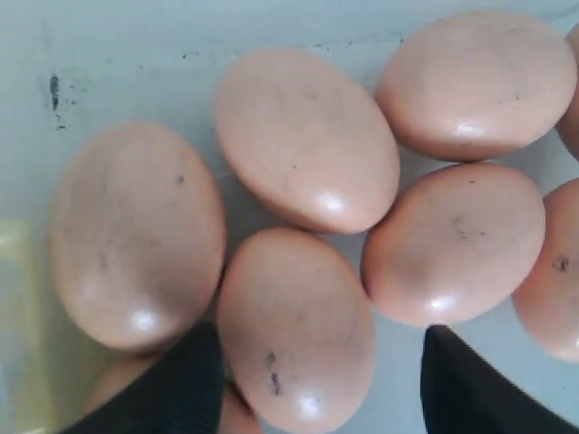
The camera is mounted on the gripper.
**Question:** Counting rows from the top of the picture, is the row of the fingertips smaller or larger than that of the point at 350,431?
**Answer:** smaller

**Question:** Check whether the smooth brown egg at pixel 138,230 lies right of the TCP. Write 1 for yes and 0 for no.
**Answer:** 0

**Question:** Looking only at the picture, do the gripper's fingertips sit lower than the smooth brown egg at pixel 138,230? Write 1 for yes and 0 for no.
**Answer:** 1

